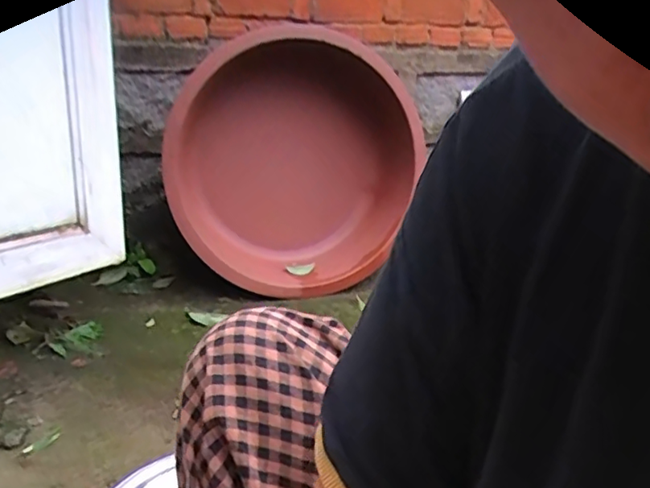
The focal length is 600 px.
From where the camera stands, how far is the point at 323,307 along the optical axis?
1712 millimetres

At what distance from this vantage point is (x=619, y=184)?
214 millimetres

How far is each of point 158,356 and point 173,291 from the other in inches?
15.49

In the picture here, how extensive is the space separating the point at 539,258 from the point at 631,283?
1.33 inches

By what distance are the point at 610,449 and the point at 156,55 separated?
1505mm

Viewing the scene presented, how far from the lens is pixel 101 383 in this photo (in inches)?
51.66

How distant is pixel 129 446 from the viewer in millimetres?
1069

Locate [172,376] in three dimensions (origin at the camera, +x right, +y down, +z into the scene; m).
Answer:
(-0.343, 0.298, 1.359)

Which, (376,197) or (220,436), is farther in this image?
(376,197)

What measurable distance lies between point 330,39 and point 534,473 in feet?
5.573

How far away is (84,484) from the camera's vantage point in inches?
38.53

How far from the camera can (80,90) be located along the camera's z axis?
1134mm

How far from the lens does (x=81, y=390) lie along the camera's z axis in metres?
1.279

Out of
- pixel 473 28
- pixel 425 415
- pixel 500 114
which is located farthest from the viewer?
pixel 473 28

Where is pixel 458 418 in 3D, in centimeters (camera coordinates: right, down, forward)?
(6.0, 7.8, 27.1)

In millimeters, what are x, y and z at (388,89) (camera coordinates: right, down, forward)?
(196, -473, 1853)

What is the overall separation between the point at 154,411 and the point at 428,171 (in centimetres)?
102.6

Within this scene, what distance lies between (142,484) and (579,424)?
765 millimetres

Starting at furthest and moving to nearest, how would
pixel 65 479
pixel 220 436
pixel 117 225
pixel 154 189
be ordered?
pixel 154 189, pixel 117 225, pixel 65 479, pixel 220 436

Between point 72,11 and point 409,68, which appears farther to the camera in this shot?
point 409,68

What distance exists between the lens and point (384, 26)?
1844 millimetres

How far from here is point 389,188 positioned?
1879mm

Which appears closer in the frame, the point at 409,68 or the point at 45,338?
the point at 45,338
